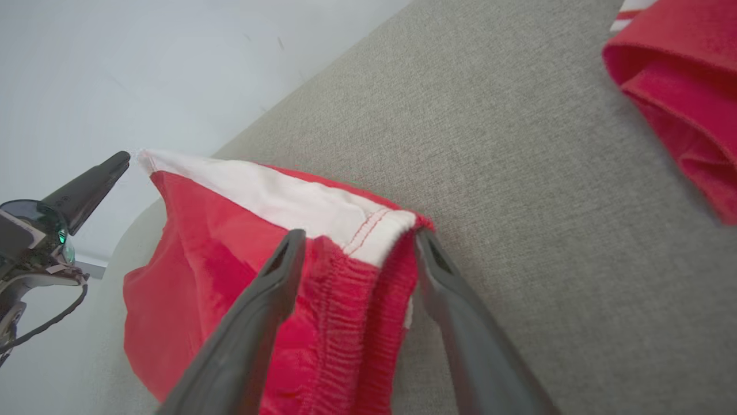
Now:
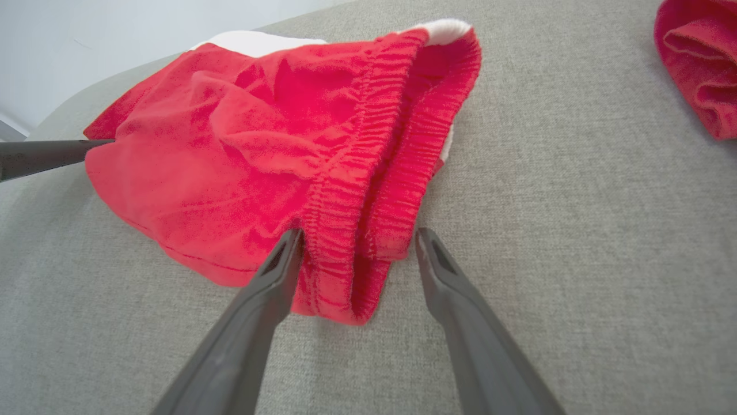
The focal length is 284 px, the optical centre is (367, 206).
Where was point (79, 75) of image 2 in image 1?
[125, 207]
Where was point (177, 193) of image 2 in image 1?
hidden
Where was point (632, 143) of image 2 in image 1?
[614, 246]
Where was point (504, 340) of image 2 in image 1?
on the gripper
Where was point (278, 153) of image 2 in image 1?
hidden
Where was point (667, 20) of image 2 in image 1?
[618, 65]
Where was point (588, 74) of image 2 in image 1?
[543, 147]
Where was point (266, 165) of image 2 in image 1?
hidden
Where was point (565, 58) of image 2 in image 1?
[513, 130]
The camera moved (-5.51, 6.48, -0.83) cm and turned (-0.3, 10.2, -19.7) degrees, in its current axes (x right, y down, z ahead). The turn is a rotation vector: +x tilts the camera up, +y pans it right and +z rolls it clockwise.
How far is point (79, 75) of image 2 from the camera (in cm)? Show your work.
Match in image 1: (125, 207)
Lens distortion: too large to triangulate
Depth by eye ≈ 62.3 cm
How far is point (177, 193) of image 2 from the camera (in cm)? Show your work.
Match in image 1: hidden, so can't triangulate
Depth by eye ≈ 13.9 cm
